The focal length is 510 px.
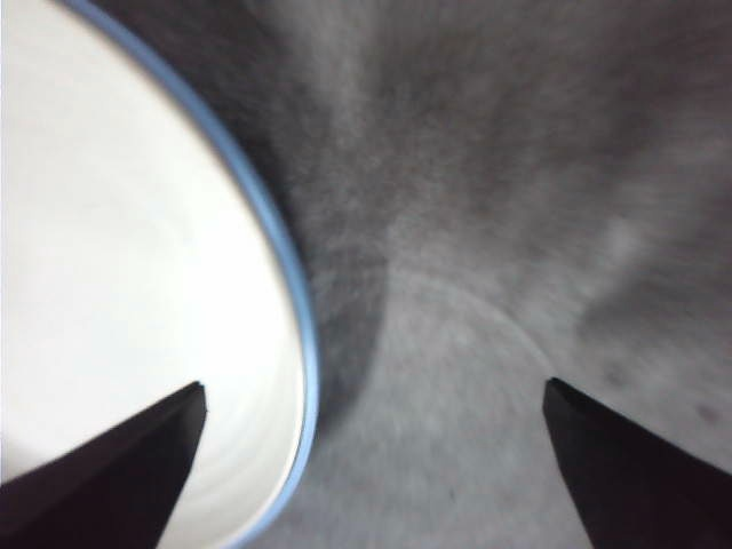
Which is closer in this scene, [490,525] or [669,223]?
[669,223]

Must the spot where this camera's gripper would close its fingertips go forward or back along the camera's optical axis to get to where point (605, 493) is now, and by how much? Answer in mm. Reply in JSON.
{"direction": "back", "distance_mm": 27}

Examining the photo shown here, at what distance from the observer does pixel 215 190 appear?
135 millimetres

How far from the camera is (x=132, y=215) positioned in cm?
15.0

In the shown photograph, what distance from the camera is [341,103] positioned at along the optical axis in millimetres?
128

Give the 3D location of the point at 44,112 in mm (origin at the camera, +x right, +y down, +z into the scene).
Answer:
(-93, -45, 145)

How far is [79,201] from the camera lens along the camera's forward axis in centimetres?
15.5

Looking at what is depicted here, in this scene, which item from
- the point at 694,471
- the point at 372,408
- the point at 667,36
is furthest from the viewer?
the point at 372,408

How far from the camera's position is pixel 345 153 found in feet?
0.438

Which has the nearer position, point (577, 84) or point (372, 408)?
point (577, 84)

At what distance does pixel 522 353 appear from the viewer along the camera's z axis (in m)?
0.143

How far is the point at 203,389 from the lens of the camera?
0.123 meters

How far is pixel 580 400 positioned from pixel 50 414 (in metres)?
0.196

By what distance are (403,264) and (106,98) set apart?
90 millimetres

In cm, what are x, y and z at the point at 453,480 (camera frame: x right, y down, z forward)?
(2.5, 6.8, 16.8)

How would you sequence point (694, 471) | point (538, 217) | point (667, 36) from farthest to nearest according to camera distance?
point (538, 217) > point (667, 36) > point (694, 471)

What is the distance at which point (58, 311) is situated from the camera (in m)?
0.177

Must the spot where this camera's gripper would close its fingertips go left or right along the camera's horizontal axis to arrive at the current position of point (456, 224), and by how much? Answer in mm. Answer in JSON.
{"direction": "right", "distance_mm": 20}

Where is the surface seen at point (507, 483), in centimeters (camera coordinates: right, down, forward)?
(4.1, 6.6, 16.3)

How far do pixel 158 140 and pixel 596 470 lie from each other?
0.420 feet

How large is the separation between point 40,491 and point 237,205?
0.256 feet

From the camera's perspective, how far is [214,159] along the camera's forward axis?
0.132 meters

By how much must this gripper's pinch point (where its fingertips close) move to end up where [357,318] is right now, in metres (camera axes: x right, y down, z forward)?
(-0.006, -0.016, 0.031)

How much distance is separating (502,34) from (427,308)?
7.1cm

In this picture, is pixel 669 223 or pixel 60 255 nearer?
pixel 669 223

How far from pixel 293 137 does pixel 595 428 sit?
9.8 cm

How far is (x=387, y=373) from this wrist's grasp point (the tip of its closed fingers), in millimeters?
36
